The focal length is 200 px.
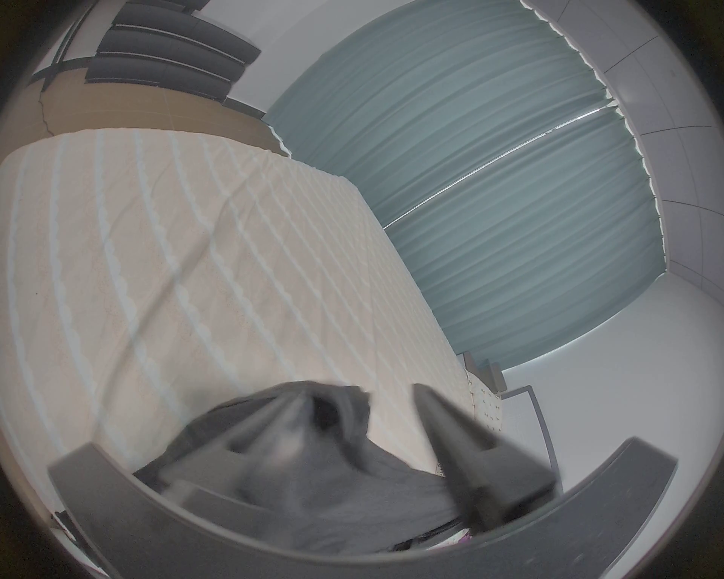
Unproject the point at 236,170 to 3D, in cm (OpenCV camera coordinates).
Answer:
(-27.7, -26.5, 35.1)

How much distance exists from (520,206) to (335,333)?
1529mm

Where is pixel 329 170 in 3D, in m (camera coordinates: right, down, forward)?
(-0.261, -0.989, 1.478)

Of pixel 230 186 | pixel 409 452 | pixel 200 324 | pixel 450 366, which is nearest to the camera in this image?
pixel 200 324

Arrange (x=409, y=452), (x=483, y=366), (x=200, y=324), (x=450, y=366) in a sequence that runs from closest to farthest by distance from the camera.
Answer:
(x=200, y=324) < (x=409, y=452) < (x=450, y=366) < (x=483, y=366)

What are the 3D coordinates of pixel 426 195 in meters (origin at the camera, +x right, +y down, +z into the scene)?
(0.476, -0.683, 1.299)

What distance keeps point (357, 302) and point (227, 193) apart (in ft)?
1.30

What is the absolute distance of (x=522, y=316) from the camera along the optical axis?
1.34 meters

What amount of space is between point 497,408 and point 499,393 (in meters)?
0.22

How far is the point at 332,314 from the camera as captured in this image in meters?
0.42

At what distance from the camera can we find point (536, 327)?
1.33 meters

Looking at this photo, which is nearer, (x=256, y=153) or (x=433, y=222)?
(x=256, y=153)

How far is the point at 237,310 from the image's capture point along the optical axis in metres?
0.25

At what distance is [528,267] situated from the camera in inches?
47.32

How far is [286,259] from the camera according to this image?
1.244 ft

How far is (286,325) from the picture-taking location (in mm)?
311

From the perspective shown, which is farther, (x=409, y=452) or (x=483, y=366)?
(x=483, y=366)

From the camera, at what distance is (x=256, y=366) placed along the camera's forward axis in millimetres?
236

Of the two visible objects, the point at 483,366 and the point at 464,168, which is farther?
the point at 483,366

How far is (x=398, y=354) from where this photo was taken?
1.913 feet

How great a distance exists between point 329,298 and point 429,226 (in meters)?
1.21

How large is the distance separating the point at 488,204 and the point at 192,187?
156.7cm

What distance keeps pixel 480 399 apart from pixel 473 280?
869 mm
